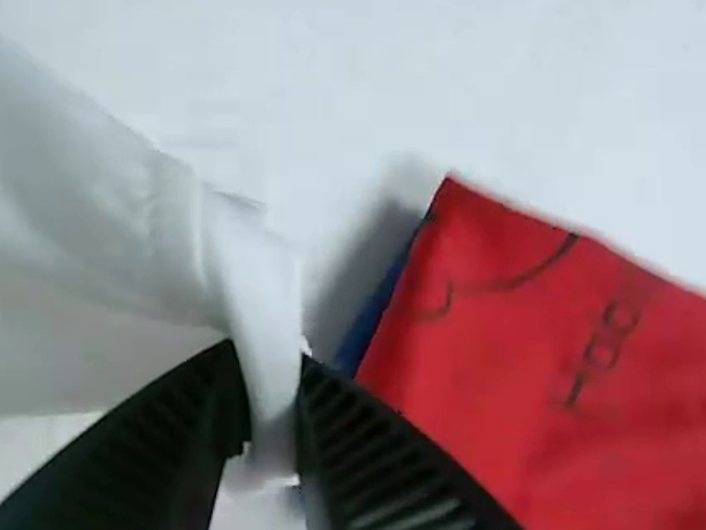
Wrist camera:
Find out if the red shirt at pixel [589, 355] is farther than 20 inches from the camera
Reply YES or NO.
NO
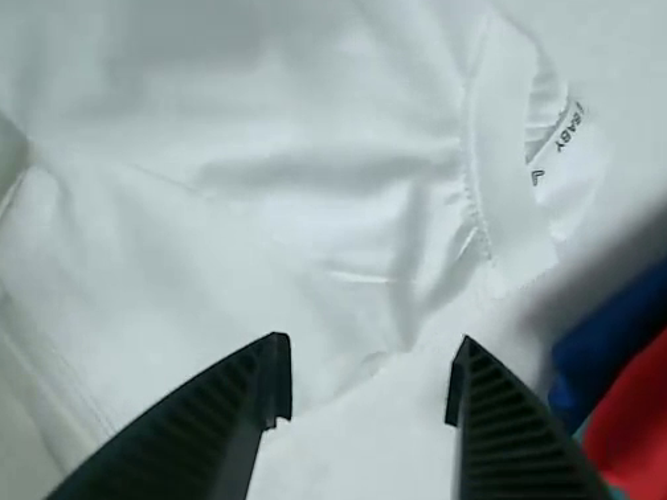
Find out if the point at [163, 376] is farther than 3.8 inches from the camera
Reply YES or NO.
YES
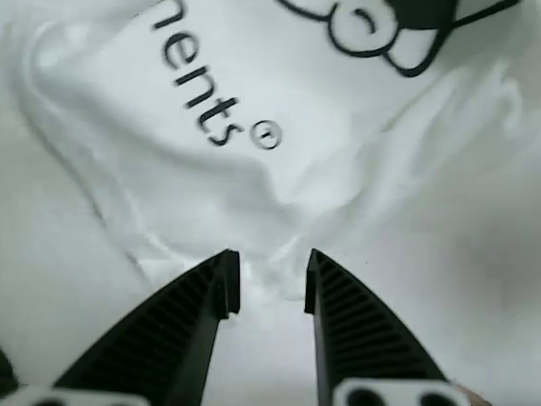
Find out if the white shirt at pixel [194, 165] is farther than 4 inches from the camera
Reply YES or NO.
YES
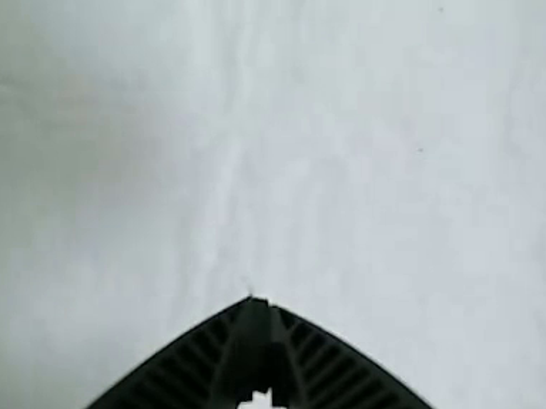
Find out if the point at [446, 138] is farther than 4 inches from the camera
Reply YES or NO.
YES
